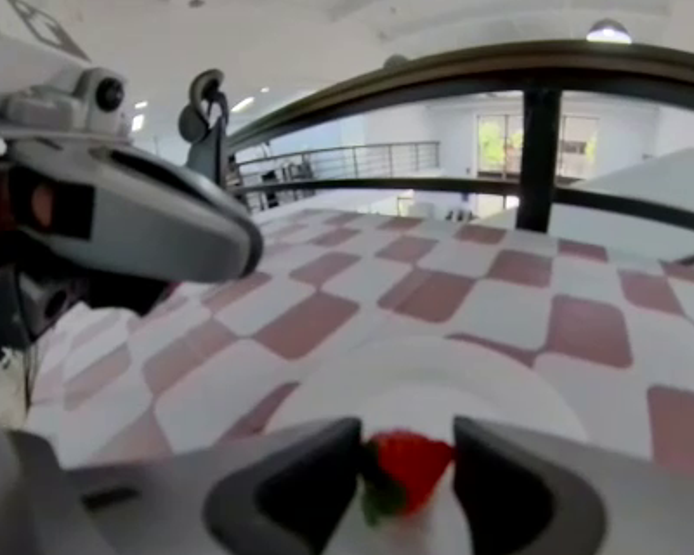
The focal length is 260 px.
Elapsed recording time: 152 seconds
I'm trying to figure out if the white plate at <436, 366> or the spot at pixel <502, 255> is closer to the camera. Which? the white plate at <436, 366>
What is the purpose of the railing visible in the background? A railing is normally used to prevent people from falling over an edge.
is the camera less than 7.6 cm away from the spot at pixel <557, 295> no
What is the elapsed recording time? The elapsed recording time is 152 seconds.
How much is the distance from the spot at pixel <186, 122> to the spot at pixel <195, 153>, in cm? 14.0 cm
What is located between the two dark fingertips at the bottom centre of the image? It is a red object with a green part, resembling a strawberry.
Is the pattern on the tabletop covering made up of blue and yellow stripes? No, the covering has a checkered pattern of white and reddish-brown.
